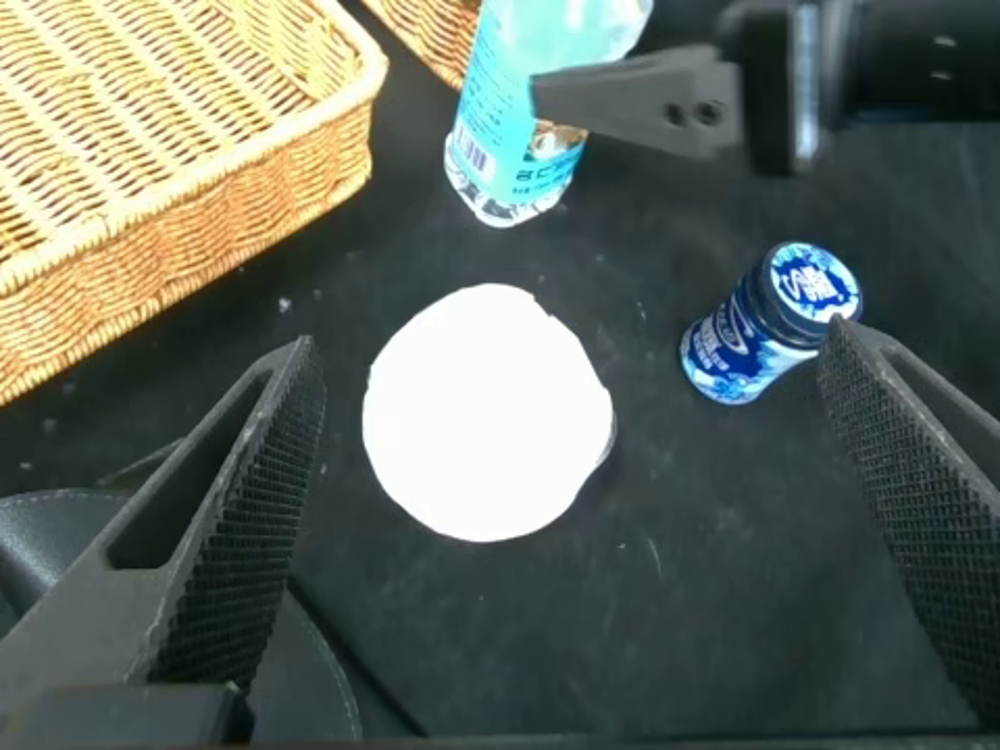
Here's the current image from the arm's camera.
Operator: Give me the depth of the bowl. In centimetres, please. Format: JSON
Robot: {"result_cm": 27.8}
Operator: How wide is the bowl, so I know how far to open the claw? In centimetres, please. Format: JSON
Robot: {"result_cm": 10.3}
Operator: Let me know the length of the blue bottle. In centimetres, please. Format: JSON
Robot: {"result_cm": 8.8}
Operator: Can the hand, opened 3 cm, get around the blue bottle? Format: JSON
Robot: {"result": false}
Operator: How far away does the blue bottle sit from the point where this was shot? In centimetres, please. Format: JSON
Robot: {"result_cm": 28.5}
